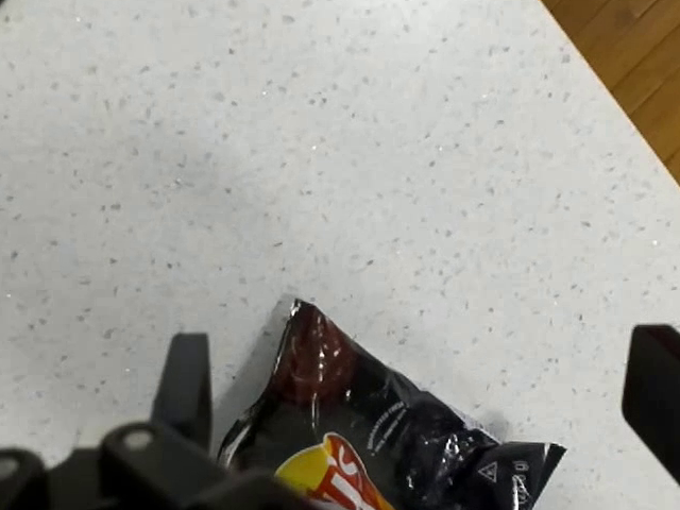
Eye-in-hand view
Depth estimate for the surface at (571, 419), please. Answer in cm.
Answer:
The depth is 37.9 cm.
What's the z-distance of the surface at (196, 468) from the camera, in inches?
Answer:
4.1 in or so.
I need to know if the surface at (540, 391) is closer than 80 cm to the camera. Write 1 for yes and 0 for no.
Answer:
1
